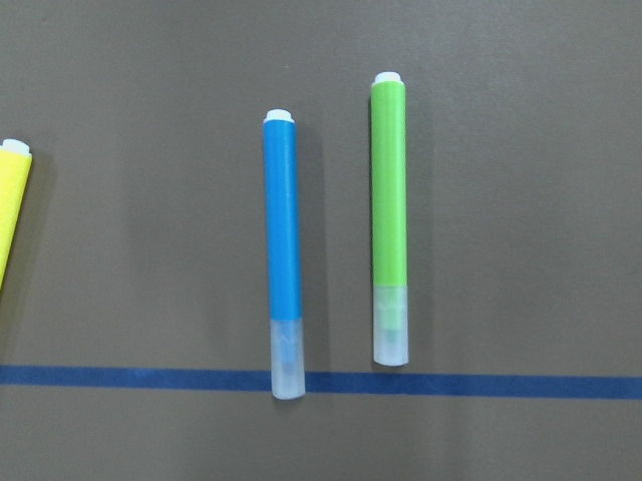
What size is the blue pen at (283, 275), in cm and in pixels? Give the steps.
Physical size ~ 13.5 cm
Opposite edges: (278, 109), (288, 397)
Size in pixels = sqrt((288 - 278)**2 + (397 - 109)**2) = 288 px
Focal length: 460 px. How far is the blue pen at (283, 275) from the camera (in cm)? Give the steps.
Depth = focal length * physical size / size in pixels = 460 * 13.5 / 288 = 21.6 cm
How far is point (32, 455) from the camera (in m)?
0.238
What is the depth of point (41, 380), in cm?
24.0
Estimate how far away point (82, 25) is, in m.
0.245
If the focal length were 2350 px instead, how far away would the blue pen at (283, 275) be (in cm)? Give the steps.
Depth = focal length * physical size / size in pixels = 2350 * 13.5 / 288 = 110.2 cm
